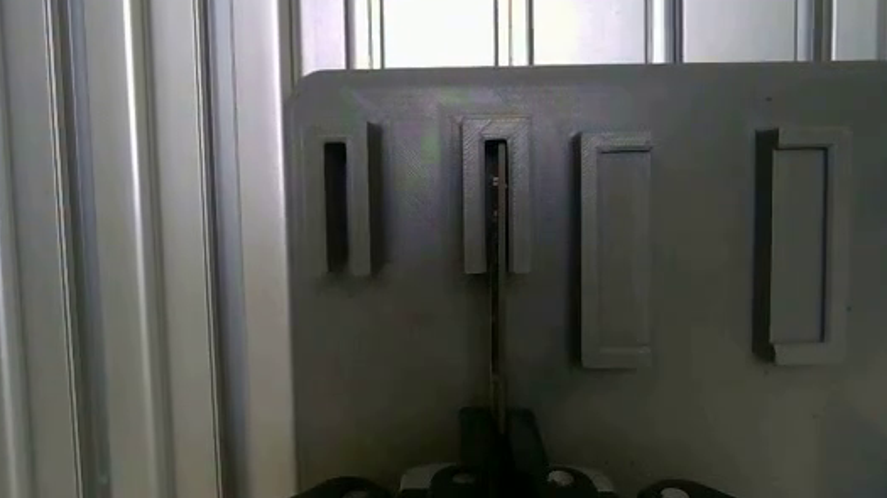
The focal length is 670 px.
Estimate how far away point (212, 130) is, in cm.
17.8
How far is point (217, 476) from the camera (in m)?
0.182
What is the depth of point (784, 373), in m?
0.170
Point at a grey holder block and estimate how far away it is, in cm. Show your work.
Location: (614, 159)
Edges: (615, 134), (615, 367)
Size in the image = 367 - 134 = 233 px
True size ~ 5.6 cm
Distance = focal length * true size / size in the image = 670 * 5.6 / 233 = 16.1 cm
